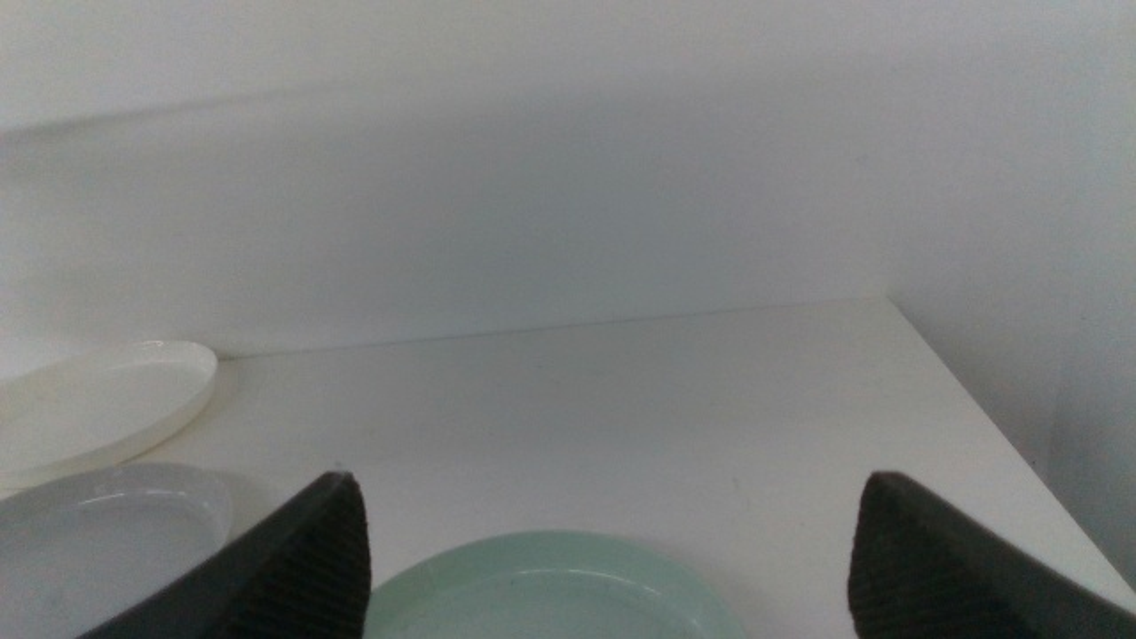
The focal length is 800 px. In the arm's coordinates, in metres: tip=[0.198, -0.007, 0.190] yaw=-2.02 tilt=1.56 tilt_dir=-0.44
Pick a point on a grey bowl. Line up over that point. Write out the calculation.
Grey bowl: at (107, 531)
Where the gripper would land: below the image
Gap right in the image ≈ -0.298 m
Gap up in the image ≈ 0.289 m
Image right, in the arm's axes = (cos(yaw), sin(yaw)) = (cos(-2.02), sin(-2.02)) = (-0.434, -0.901)
Image up, in the arm's axes = (-sin(yaw), cos(yaw)) = (0.901, -0.434)
Move = gap right * image right + gap up * image up = -0.298 * (-0.434, -0.901) + 0.289 * (0.901, -0.434) = (0.390, 0.143) m
Target = tip + move = (0.198, -0.007) + (0.390, 0.143) = (0.588, 0.136) m
Length of the move = sqrt(0.390^2 + 0.143^2) = 0.415 m
Already lined up (within 0.02 m)? 0.415 >= 0.02, so no
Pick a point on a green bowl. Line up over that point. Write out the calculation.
Green bowl: at (552, 595)
Where the gripper would land: below the image
Gap right in the image ≈ -0.036 m
Gap up in the image ≈ 0.207 m
Image right, in the arm's axes = (cos(yaw), sin(yaw)) = (cos(-2.02), sin(-2.02)) = (-0.434, -0.901)
Image up, in the arm's axes = (-sin(yaw), cos(yaw)) = (0.901, -0.434)
Move = gap right * image right + gap up * image up = -0.036 * (-0.434, -0.901) + 0.207 * (0.901, -0.434) = (0.202, -0.057) m
Target = tip + move = (0.198, -0.007) + (0.202, -0.057) = (0.400, -0.064) m
Length of the move = sqrt(0.202^2 + (-0.057)^2) = 0.210 m
Already lined up (within 0.02 m)? 0.210 >= 0.02, so no
